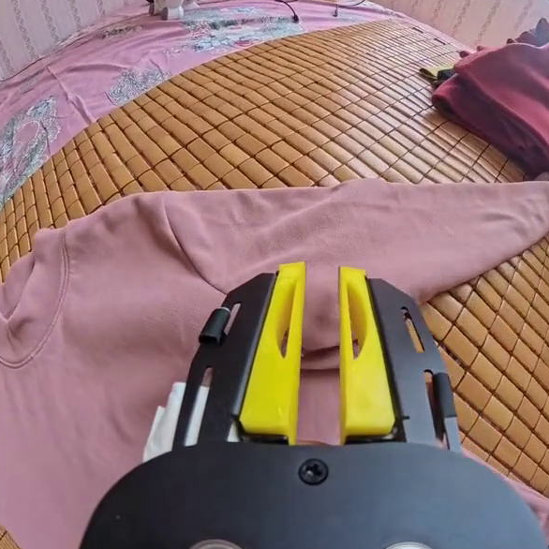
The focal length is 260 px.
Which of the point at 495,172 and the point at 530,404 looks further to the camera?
the point at 495,172

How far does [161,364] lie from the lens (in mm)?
194

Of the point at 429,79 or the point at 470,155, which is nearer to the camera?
the point at 470,155

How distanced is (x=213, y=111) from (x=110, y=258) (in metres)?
0.24

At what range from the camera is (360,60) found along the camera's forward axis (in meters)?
0.38

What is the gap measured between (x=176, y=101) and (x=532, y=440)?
618 millimetres

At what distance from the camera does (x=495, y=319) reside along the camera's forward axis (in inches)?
7.69

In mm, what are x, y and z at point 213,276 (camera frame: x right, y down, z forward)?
(-50, 2, 211)

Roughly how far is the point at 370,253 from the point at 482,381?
15.9 centimetres

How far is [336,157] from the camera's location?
27.7 centimetres

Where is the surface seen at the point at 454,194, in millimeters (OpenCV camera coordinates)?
(201, -91, 242)

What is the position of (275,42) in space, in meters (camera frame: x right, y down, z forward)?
(-0.021, -0.472, 0.416)

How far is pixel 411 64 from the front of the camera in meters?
0.38

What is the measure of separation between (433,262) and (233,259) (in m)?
0.18

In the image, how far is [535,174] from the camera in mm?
252

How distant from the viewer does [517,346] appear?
7.17 inches

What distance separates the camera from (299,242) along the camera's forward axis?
0.726 feet

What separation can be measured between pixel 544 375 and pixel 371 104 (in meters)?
0.42

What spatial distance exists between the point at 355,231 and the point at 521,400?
0.783 feet

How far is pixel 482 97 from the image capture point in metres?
0.25

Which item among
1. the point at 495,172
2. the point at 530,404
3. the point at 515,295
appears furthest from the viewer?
the point at 495,172

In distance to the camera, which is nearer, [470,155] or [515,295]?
[515,295]

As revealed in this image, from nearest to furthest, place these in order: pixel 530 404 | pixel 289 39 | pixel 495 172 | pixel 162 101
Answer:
pixel 530 404 → pixel 495 172 → pixel 162 101 → pixel 289 39
